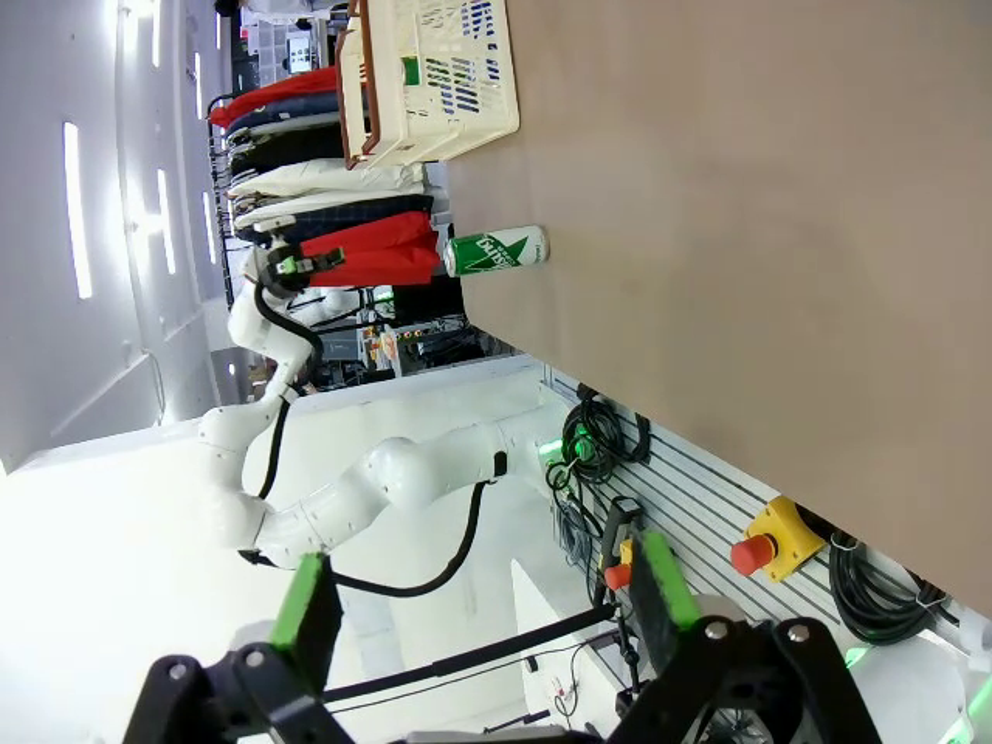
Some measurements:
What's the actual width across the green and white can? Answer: 5.1 centimeters.
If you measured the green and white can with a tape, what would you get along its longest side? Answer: 13.9 centimeters.
